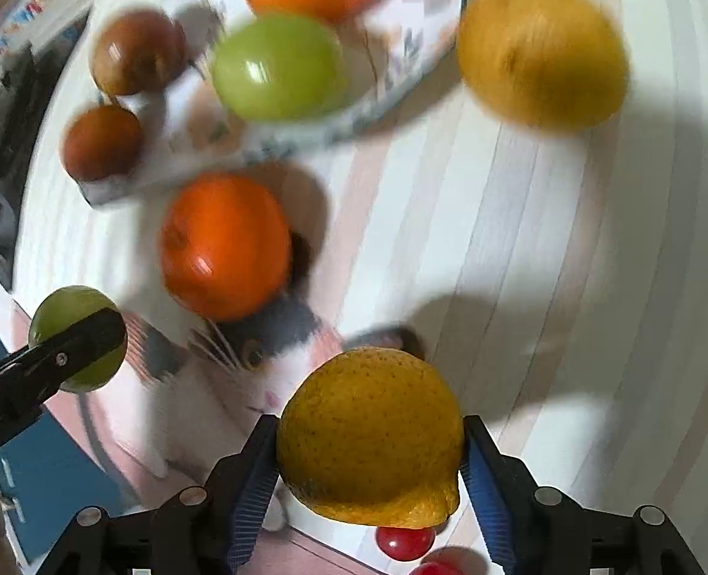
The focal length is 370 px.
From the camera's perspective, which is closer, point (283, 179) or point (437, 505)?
point (437, 505)

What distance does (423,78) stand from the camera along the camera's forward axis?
0.493 ft

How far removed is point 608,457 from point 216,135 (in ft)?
0.803

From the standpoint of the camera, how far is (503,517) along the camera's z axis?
6.3 centimetres

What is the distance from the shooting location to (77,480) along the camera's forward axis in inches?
42.48

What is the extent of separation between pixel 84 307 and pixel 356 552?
18.4cm

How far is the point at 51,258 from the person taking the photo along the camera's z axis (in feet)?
0.925

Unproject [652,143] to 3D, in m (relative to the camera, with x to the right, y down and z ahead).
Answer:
(0.124, -0.066, 0.113)

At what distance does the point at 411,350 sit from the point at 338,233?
0.196 ft

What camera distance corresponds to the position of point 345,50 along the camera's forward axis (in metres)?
0.156

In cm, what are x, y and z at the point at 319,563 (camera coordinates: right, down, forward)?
(-2.1, 15.4, 16.8)

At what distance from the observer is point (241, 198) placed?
14.0 cm

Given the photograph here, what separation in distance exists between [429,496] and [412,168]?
4.91 inches

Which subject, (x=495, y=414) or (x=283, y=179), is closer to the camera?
(x=495, y=414)

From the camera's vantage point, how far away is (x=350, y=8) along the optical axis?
0.473 ft

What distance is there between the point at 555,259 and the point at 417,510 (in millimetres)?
104

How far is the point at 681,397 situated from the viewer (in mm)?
106

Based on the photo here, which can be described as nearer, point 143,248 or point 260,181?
point 260,181

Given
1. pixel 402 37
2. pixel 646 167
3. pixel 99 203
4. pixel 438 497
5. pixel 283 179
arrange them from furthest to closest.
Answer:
pixel 99 203 > pixel 283 179 > pixel 402 37 > pixel 646 167 > pixel 438 497

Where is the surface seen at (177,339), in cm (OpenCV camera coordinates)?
(-10.5, 2.8, 20.3)

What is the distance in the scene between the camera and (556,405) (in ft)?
0.422

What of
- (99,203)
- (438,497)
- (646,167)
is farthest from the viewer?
(99,203)

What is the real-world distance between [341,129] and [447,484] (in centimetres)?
12.5
